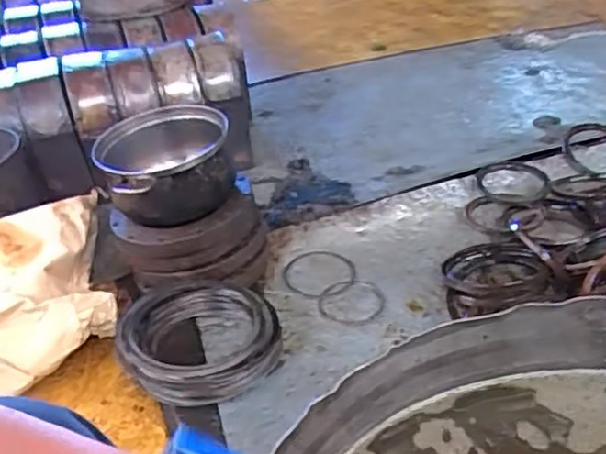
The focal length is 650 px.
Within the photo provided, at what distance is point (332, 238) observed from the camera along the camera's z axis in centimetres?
122.3

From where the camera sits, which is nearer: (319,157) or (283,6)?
(319,157)

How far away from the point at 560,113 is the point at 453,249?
2.593 ft

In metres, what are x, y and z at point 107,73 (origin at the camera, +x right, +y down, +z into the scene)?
(-0.415, -0.327, 1.414)

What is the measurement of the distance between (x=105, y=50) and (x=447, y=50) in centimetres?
122.7

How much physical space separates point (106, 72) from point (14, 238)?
1.632 ft

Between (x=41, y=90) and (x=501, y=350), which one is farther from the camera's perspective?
(x=41, y=90)

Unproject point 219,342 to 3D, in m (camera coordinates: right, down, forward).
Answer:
(-0.128, 0.180, 1.022)

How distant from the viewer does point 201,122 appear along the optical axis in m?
1.12

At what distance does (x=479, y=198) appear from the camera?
1.30m

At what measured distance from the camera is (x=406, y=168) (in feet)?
4.84

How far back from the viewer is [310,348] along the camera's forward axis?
101.0 cm

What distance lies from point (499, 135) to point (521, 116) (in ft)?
0.54

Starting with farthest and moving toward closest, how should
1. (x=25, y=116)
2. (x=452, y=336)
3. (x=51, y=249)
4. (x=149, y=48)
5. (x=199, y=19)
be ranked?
1. (x=199, y=19)
2. (x=149, y=48)
3. (x=25, y=116)
4. (x=51, y=249)
5. (x=452, y=336)

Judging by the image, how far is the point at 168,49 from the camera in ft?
4.75

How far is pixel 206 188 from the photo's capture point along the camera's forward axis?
1.05 meters

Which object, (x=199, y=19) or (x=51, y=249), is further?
(x=199, y=19)

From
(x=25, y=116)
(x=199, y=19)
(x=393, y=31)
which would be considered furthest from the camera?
(x=393, y=31)

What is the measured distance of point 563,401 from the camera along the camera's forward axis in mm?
560

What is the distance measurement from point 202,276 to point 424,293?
36.9 centimetres

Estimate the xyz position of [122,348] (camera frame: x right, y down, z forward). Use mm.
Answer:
(-250, 169, 923)

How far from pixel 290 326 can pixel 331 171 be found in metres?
0.57

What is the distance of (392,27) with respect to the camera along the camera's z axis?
2545 mm
